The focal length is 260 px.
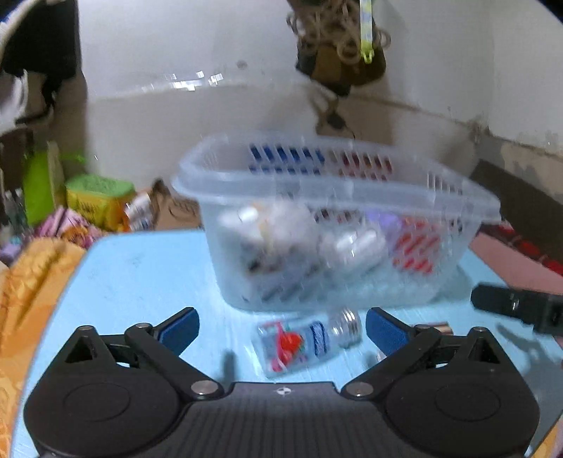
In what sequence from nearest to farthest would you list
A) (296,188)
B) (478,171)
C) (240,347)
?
(296,188) < (240,347) < (478,171)

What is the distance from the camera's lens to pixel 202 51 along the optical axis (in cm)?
67.8

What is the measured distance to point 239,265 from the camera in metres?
0.192

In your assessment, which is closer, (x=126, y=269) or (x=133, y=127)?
(x=126, y=269)

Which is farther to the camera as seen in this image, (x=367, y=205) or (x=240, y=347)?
(x=240, y=347)

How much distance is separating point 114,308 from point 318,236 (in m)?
0.197

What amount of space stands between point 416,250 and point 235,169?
214 mm

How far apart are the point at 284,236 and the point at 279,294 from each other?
0.191ft

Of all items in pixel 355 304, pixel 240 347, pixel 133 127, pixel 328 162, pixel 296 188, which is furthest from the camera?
pixel 133 127

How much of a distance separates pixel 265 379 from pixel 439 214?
0.170 metres

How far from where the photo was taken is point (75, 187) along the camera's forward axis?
71.6cm

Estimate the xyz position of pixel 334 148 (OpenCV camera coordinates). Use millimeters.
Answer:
(66, -125, 304)

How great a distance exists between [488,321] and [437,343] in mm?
238

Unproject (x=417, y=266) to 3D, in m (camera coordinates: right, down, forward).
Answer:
(0.118, 0.015, 0.205)

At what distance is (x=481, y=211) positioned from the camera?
162 mm

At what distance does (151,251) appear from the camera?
29.0 centimetres

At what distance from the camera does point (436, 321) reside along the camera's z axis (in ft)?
0.749

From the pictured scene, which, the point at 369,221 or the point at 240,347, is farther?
the point at 240,347

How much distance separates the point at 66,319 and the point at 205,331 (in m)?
0.147

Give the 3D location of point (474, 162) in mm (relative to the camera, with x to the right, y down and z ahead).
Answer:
(983, -442, 1010)

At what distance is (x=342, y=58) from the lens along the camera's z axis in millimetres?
542

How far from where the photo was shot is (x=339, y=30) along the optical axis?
1.693ft

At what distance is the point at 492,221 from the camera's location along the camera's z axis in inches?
6.62
